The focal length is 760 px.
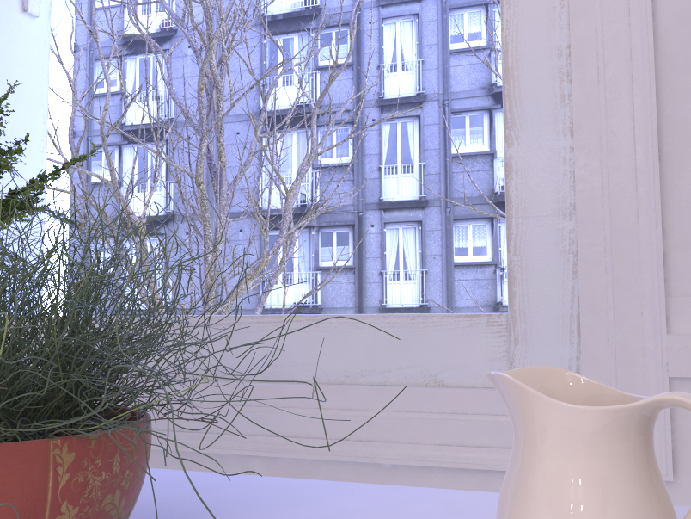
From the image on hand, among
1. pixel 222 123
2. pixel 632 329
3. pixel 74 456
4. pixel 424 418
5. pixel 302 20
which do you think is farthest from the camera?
pixel 302 20

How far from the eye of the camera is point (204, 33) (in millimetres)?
3059

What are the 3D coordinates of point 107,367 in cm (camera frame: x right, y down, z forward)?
(-19, 9, 61)

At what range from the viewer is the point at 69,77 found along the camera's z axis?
3140 mm

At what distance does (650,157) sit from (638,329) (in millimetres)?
232

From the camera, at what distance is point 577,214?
107 cm

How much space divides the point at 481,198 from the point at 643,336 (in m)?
3.52

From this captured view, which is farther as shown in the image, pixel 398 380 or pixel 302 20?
pixel 302 20

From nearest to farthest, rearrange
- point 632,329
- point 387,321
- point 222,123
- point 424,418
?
point 632,329 < point 424,418 < point 387,321 < point 222,123

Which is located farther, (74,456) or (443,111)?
(443,111)

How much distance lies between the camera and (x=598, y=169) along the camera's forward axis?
3.47ft

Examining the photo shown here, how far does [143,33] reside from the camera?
3417 millimetres

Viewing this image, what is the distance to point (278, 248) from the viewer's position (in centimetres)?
313

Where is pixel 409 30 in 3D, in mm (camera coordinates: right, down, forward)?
(399, -1424, 4707)

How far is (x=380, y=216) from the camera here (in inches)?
185

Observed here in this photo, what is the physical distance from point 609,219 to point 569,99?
20cm

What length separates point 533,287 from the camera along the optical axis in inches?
43.9

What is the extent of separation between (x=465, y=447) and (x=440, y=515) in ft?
1.26

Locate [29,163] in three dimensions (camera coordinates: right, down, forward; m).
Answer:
(-0.67, -0.20, 1.63)

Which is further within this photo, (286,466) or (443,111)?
(443,111)

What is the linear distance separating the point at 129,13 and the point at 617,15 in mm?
3012

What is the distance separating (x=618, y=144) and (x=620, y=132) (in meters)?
0.02

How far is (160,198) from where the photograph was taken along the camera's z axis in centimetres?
527
